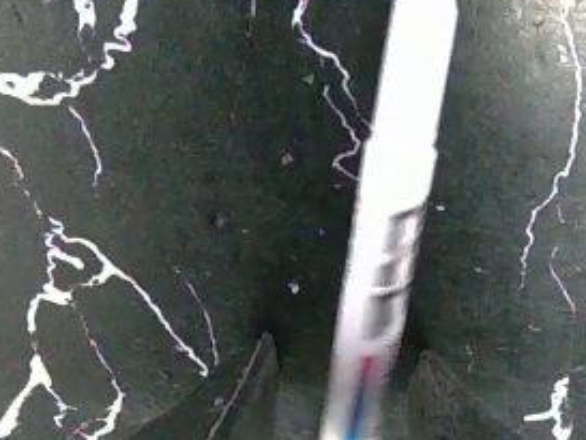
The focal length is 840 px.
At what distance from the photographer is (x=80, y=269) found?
0.14 m

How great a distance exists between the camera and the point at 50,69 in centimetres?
12.4

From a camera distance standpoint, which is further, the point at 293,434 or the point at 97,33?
the point at 293,434

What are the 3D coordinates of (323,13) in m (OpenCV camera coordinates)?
(0.004, -0.028, 0.116)

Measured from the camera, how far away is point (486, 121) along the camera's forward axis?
12.2 centimetres

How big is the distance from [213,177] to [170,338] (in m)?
0.03

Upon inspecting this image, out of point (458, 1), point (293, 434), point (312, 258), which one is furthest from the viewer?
point (293, 434)

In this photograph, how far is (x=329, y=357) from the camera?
149 mm

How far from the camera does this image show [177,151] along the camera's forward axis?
5.10 inches

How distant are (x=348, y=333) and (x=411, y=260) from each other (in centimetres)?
1.6

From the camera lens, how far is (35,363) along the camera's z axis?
0.16m

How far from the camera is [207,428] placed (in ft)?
0.33

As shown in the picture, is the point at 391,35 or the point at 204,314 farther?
the point at 204,314

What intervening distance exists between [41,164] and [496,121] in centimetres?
7.0

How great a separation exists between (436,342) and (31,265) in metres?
0.07

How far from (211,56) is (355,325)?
48mm

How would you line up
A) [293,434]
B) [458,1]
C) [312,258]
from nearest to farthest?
[458,1], [312,258], [293,434]

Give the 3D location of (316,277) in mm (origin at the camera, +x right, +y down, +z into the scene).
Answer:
(4, 10, 140)

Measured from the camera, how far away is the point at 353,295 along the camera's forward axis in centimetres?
13.3

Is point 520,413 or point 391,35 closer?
point 391,35

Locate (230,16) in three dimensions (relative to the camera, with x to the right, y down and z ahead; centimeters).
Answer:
(-0.8, -2.8, 11.7)

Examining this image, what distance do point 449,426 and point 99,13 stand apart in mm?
73

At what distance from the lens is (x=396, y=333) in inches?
5.47
